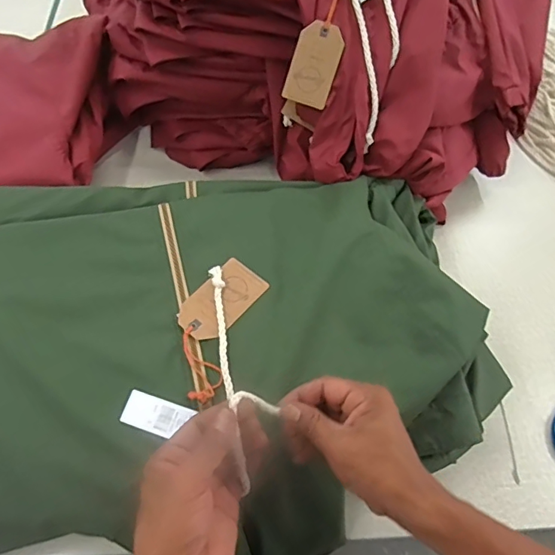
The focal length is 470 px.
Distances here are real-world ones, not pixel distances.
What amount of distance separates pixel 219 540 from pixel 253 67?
0.591 meters

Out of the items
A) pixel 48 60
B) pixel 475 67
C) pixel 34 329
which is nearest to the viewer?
pixel 34 329

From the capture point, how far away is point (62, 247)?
0.537 meters

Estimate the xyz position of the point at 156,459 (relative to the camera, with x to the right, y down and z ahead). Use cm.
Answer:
(-8.8, 13.3, 34.5)

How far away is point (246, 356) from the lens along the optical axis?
0.491 meters

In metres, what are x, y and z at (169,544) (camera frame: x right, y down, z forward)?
(-0.068, 0.168, 0.298)

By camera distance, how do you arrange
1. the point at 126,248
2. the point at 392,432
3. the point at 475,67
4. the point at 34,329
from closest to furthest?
the point at 392,432 → the point at 34,329 → the point at 126,248 → the point at 475,67

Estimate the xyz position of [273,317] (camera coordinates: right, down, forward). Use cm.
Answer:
(-0.5, 4.4, 51.7)

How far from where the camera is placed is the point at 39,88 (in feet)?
2.295

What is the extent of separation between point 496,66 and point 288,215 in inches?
14.52

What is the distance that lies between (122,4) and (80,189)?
313 millimetres

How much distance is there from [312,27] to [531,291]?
0.496m

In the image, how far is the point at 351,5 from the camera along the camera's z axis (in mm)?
594

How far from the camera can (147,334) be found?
19.63 inches

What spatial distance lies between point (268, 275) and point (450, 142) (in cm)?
35.7

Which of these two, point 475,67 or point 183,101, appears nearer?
point 475,67

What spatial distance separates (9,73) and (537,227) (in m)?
0.870

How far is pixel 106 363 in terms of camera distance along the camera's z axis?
47.8 cm

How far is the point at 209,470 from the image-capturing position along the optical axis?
1.045ft

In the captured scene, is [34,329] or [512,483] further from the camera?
[512,483]

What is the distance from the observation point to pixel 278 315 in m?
0.518

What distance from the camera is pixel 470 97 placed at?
0.664 meters
